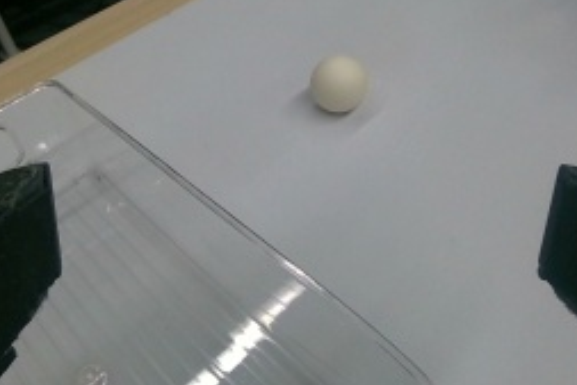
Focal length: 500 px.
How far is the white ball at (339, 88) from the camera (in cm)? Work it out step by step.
Actual span ≈ 3.9 cm
Endpoints: (339, 55), (339, 112)
Apparent span = 112 − 55 = 57 px
Depth = focal length × actual span / apparent span = 500 × 3.9 / 57 = 34.2 cm
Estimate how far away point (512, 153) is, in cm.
32.1
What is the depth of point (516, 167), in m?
0.314
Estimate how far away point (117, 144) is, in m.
0.364
